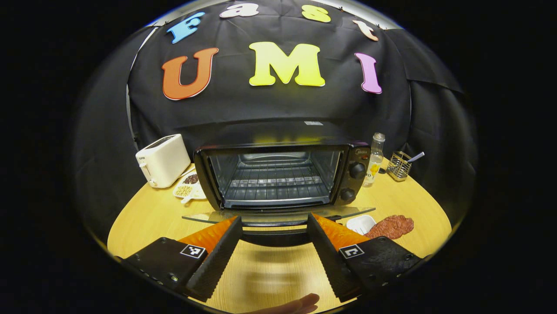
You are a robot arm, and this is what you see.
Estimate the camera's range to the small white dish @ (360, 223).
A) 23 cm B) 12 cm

A) 23 cm

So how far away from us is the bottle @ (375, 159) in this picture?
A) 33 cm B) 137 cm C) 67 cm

A) 33 cm

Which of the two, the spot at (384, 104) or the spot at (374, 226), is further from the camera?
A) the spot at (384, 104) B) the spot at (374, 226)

A) the spot at (384, 104)

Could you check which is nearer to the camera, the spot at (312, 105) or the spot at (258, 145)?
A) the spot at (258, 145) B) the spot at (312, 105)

A) the spot at (258, 145)

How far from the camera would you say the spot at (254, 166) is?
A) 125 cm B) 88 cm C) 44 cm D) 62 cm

C) 44 cm

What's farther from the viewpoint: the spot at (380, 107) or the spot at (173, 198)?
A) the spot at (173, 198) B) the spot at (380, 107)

B) the spot at (380, 107)

